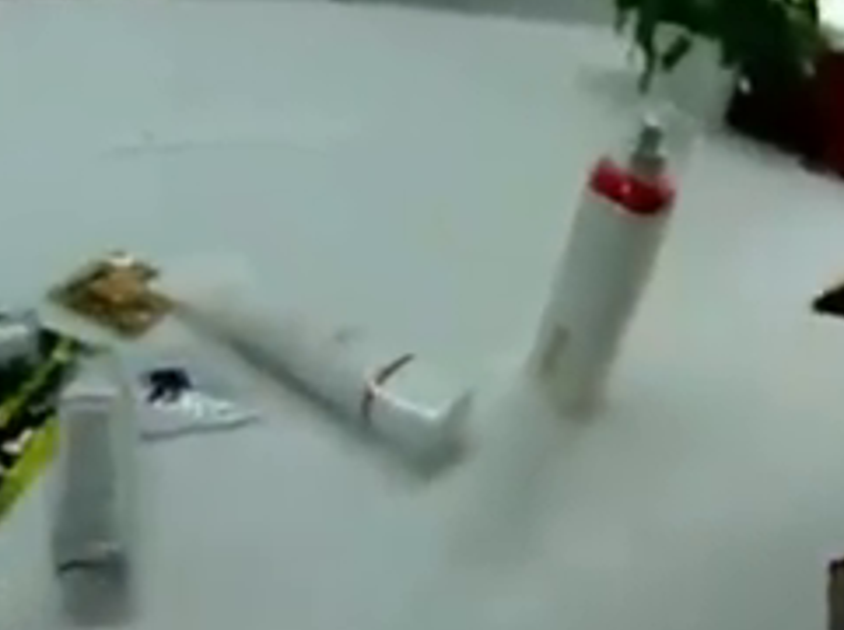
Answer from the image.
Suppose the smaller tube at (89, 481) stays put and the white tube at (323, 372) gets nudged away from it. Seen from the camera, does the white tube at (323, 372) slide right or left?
right
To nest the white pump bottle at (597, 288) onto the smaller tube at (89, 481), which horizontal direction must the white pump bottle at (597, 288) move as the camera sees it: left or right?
left
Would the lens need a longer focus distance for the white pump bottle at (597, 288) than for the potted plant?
no
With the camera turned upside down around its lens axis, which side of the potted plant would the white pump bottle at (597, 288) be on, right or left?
right
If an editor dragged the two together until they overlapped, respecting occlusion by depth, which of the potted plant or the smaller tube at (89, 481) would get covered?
the potted plant
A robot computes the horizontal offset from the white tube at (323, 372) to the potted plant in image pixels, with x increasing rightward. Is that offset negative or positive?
positive
